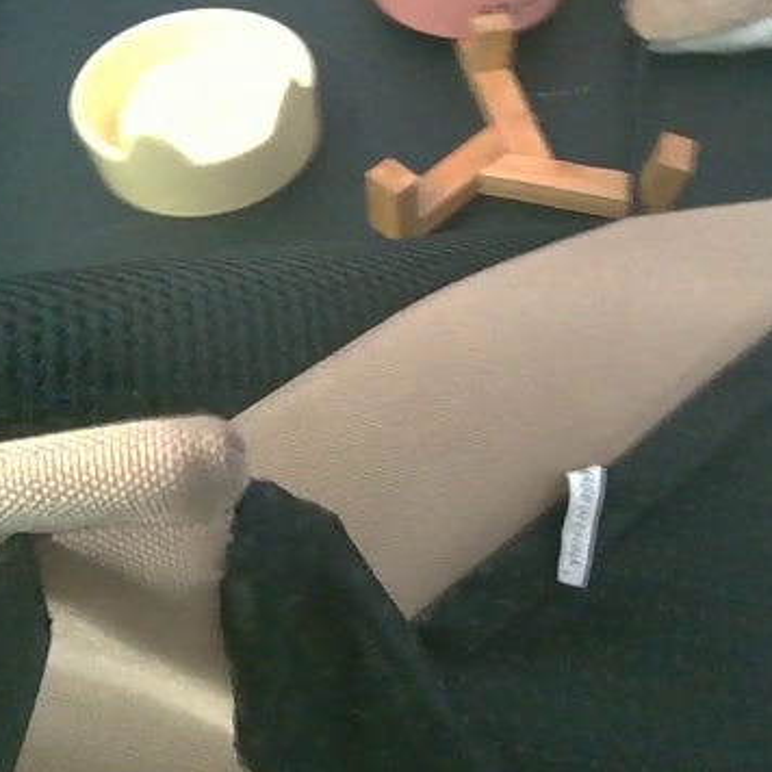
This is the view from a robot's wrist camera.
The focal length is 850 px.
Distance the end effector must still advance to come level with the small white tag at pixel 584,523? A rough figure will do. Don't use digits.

Eighty-seven millimetres.

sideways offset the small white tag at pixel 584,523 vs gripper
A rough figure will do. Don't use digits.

Thirty-eight millimetres right.

